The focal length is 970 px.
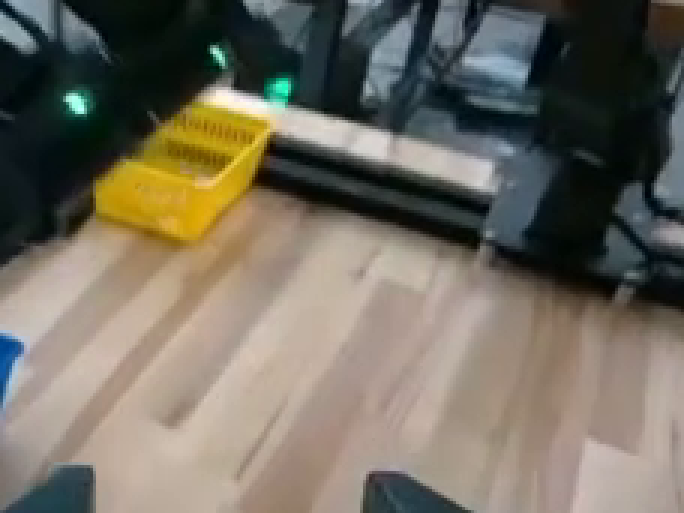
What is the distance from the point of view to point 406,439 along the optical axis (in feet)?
1.972

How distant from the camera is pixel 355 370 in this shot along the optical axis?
65.4 cm

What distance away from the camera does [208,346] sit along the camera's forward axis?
0.644m

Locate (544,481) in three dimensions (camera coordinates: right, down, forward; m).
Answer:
(0.117, 0.134, 0.594)

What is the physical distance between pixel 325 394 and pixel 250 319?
0.298ft

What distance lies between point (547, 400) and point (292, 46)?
1739 millimetres

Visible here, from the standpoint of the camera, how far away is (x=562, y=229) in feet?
2.672

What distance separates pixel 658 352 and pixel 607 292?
0.075 m

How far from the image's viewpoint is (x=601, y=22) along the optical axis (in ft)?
2.303

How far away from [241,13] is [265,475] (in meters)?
0.258

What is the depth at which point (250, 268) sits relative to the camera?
2.431 feet

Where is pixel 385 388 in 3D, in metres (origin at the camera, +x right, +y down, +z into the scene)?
(0.026, 0.087, 0.644)

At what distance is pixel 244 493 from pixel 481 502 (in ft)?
0.448

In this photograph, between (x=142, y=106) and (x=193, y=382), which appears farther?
(x=193, y=382)

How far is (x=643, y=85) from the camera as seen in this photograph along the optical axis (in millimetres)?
734

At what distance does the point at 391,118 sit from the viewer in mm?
2866

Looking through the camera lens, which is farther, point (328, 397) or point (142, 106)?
point (328, 397)

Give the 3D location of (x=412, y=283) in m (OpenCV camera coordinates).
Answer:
(0.050, 0.022, 0.769)

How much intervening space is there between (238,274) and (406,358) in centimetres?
14.3

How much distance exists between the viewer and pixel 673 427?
26.44 inches
